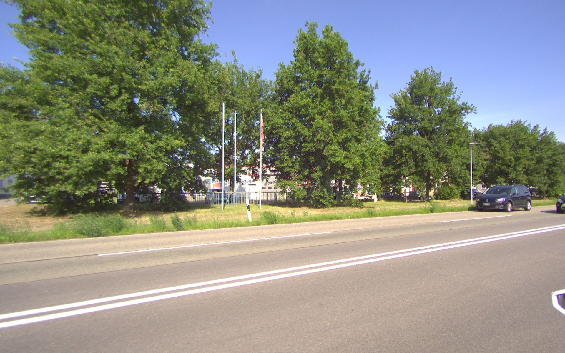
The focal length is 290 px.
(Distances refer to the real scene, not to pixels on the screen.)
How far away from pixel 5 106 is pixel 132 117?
581 cm

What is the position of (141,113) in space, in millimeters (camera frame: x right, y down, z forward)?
(-7359, -3186, 14874)

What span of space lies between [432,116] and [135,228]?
29752 millimetres

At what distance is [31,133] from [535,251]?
18.8m

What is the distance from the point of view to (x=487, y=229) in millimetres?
9172

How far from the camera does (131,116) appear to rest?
1427 cm

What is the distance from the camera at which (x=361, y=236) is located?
26.0 ft

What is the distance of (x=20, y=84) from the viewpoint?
473 inches

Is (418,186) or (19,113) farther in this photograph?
(418,186)

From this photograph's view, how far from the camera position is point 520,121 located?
40.4m

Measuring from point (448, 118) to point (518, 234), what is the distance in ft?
78.6

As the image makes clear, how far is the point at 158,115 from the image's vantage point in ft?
55.3

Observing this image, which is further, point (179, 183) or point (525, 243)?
point (179, 183)

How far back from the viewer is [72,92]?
42.7ft

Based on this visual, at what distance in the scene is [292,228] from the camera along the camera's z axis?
997 centimetres

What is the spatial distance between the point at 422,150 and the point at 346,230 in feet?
75.6

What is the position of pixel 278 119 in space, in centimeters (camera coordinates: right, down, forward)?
(-41, -402, 2059)

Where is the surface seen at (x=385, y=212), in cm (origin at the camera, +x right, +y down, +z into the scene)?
(543, 173, 1553)

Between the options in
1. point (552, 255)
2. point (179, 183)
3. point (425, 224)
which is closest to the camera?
point (552, 255)

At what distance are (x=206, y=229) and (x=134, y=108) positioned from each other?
1063 cm

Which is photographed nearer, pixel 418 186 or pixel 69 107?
pixel 69 107

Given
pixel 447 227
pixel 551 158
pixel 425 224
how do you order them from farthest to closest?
pixel 551 158 → pixel 425 224 → pixel 447 227

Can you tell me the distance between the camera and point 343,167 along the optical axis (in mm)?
23952
